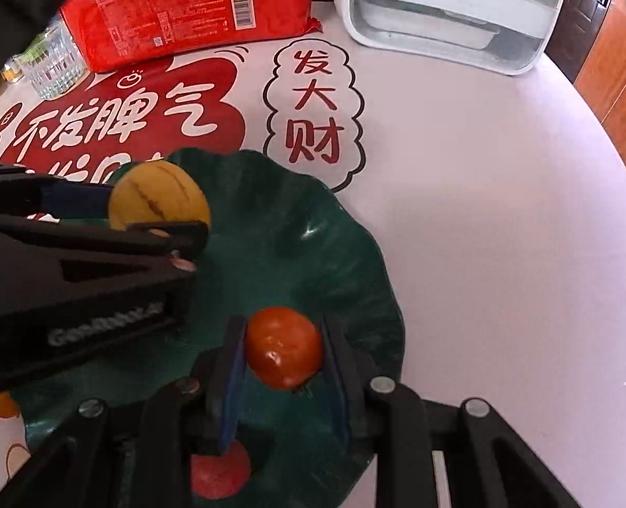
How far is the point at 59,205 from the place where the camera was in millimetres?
112

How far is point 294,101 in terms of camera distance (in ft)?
0.826

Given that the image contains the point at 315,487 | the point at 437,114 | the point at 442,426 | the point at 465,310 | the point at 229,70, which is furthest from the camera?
the point at 229,70

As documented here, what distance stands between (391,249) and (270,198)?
80 mm

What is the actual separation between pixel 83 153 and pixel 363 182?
0.250m

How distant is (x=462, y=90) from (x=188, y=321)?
0.320 meters

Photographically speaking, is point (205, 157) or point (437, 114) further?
point (437, 114)

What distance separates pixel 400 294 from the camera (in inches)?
7.20

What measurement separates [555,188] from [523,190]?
0.045 metres

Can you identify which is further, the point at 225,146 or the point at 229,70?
the point at 229,70

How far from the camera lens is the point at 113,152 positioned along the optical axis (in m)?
0.228

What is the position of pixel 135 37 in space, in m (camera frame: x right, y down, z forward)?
(-0.189, -0.238, 0.249)

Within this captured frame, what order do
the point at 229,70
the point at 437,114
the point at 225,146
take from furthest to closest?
1. the point at 229,70
2. the point at 437,114
3. the point at 225,146

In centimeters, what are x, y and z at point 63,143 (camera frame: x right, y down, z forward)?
(-25.1, -11.1, 23.7)

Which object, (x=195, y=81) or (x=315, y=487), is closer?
(x=315, y=487)

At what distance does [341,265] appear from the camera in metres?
0.163

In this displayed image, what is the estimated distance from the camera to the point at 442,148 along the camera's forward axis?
0.233 metres

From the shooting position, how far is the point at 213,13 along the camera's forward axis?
250 millimetres

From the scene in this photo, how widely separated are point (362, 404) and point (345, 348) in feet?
0.079

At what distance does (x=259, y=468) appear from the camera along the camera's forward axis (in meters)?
0.127

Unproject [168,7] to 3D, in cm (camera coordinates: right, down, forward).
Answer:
(-14.1, -25.3, 22.9)

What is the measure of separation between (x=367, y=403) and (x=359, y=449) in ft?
0.043

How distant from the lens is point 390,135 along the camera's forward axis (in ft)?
0.776
